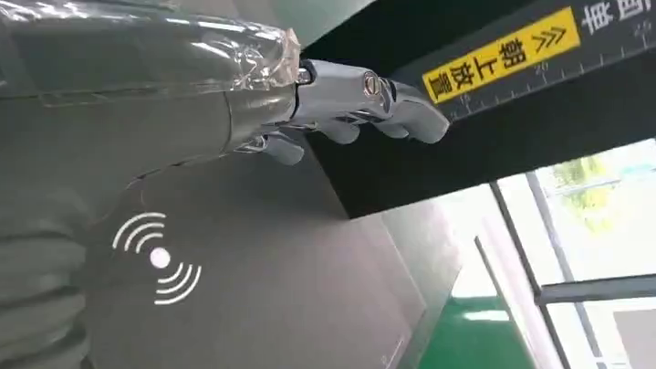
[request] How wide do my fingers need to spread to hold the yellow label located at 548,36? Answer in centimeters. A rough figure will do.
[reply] 2 cm
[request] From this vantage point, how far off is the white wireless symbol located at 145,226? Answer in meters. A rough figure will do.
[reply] 0.22 m
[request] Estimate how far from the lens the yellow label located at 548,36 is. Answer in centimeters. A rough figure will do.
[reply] 22 cm
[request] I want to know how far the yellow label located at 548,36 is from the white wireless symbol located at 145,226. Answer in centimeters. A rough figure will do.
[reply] 25 cm
